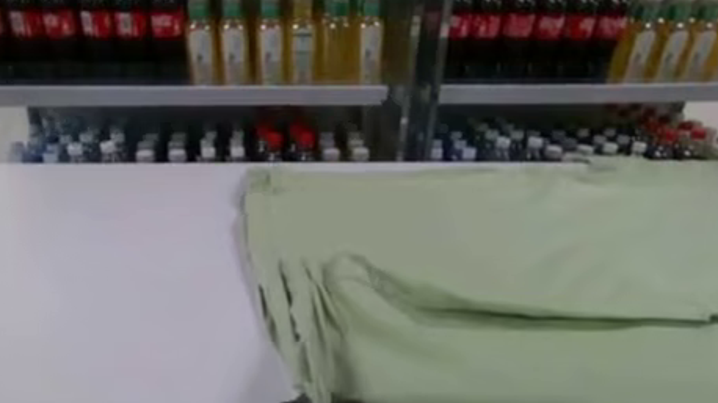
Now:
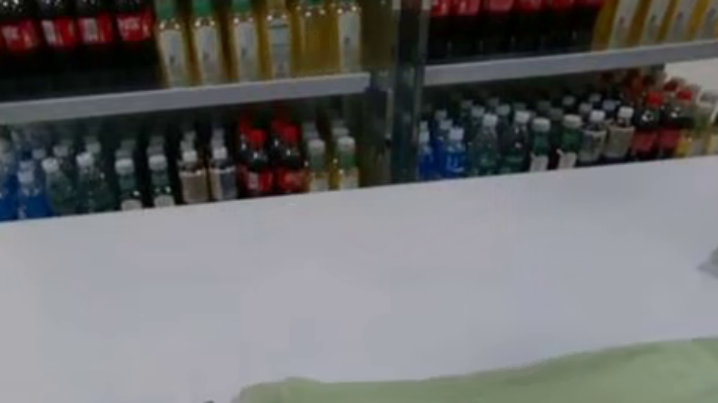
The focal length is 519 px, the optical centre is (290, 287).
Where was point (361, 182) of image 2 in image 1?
hidden
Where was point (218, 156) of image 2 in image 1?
[236, 154]
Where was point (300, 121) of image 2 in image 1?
[318, 130]
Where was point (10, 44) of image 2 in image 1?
[49, 31]
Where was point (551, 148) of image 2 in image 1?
hidden
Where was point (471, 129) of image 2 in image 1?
[484, 150]
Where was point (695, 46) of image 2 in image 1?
[709, 87]
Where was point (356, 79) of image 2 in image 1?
[374, 91]
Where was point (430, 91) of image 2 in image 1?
[445, 111]
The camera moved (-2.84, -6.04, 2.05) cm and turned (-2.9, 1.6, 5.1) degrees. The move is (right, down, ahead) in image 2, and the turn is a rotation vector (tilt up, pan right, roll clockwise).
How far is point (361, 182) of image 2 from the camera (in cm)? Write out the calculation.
Match in image 1: hidden, so can't triangulate
Estimated depth ≈ 123.8 cm
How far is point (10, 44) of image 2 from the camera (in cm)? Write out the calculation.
Match in image 1: (49, 31)
Lens distortion: small
Corrected for the turn = (49, 31) rotated by (2.9, -1.6, -5.1) degrees = (1, 18)
Shift in y = 18 − 44 = -26 px
Pixels from centre = 18 − 287 = -269 px
Depth = (focal length × move down − pixels from centre × move ahead) ÷ shift = (519 × (-6.04) − (-269) × 2.05) ÷ (-26) = (-3134.76 − (-551.45)) ÷ (-26) = -2583.31 ÷ (-26) = 99.4 cm
